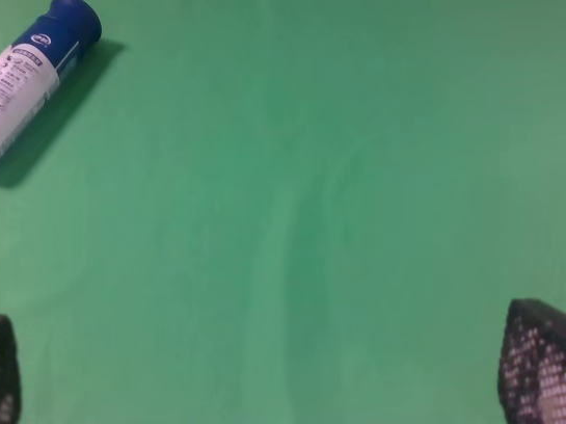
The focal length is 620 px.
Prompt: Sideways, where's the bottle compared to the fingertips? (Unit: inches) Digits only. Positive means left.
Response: 6.5

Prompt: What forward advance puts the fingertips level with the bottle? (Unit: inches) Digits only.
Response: 14.1

